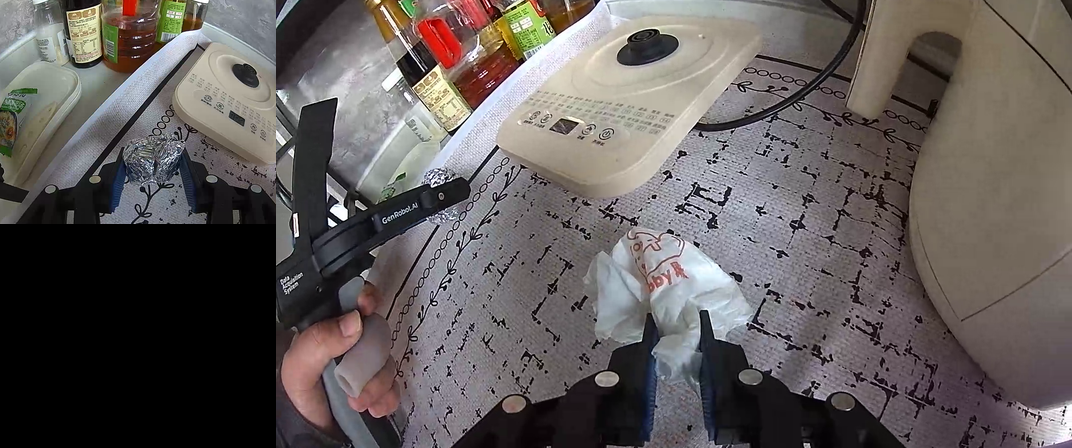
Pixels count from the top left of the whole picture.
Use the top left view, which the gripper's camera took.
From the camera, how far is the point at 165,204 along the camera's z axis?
12.7 centimetres

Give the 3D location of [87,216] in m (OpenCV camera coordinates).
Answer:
(-0.023, 0.045, 0.053)

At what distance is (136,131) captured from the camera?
0.567 ft

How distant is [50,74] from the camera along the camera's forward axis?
19.5cm

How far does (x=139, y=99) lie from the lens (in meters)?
0.192

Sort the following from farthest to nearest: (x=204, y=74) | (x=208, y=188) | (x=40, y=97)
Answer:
(x=204, y=74)
(x=40, y=97)
(x=208, y=188)

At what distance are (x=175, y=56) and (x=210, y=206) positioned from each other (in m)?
0.225

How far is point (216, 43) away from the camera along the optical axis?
26.1 cm

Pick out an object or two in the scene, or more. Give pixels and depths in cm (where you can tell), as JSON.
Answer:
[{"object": "white lidded container", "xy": [35, 107], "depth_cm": 16.1}, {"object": "green seasoning sachet", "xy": [8, 117]}]

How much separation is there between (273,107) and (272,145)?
0.251ft

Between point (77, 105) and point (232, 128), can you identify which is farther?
point (77, 105)

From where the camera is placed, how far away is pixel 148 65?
0.189 metres

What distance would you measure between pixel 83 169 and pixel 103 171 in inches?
2.59

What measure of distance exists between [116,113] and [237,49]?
0.921 ft

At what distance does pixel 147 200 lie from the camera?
0.129m

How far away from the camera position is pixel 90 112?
18.6 centimetres

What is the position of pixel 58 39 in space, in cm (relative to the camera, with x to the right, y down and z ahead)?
(-12.4, -11.0, 19.5)

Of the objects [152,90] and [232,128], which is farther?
[152,90]
